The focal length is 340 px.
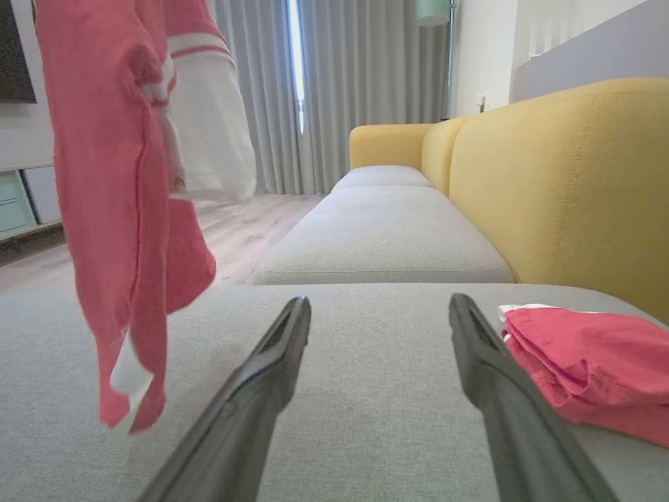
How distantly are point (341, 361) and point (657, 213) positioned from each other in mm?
607

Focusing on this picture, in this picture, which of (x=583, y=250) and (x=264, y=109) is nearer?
(x=583, y=250)

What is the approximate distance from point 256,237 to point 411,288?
190.0 centimetres

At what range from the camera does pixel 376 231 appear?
0.83m

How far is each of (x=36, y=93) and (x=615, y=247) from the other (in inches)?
132.34

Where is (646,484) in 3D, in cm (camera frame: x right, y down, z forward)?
(20.0, 15.0, 18.1)

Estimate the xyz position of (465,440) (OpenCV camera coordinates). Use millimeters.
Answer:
(95, 138, 229)

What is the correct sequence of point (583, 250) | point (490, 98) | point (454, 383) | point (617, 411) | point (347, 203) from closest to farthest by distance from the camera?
1. point (617, 411)
2. point (454, 383)
3. point (583, 250)
4. point (347, 203)
5. point (490, 98)

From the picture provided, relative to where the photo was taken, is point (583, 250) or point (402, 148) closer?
point (583, 250)

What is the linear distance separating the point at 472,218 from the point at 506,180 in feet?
1.04

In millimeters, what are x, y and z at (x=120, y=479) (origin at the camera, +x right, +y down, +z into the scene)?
(-144, 154, 231)

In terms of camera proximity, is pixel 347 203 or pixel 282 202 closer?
pixel 347 203

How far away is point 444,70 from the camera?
3430 millimetres

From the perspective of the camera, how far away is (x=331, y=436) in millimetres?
244

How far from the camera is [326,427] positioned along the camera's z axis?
0.25 metres

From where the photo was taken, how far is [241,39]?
3.62 metres

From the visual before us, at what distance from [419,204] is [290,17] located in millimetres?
3209

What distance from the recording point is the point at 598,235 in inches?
21.82

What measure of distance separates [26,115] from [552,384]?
130.97 inches

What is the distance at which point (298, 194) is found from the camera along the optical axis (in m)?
3.98

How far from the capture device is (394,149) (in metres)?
2.85

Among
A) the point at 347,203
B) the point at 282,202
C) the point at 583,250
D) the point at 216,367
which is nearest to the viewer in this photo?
the point at 216,367

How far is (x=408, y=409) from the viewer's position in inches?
10.25
